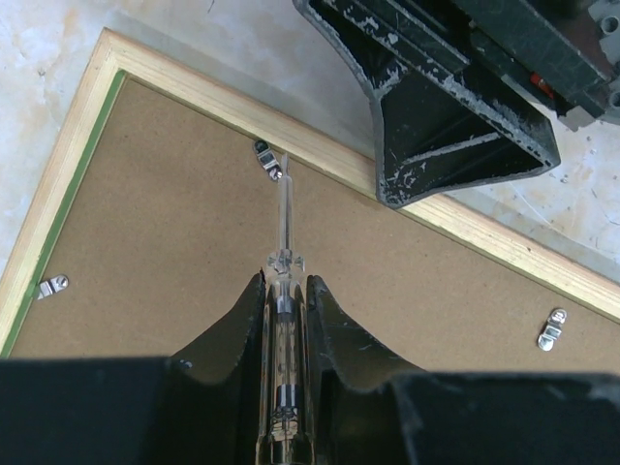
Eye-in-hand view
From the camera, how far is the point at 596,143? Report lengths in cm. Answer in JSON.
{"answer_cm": 22.9}
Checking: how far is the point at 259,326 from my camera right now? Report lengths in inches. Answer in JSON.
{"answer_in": 3.9}
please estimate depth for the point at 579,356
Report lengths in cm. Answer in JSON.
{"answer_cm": 23.3}
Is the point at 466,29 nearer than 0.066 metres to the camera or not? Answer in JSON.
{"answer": false}
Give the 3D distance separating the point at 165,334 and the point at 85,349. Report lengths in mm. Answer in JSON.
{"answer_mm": 47}
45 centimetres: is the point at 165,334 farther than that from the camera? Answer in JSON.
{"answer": false}
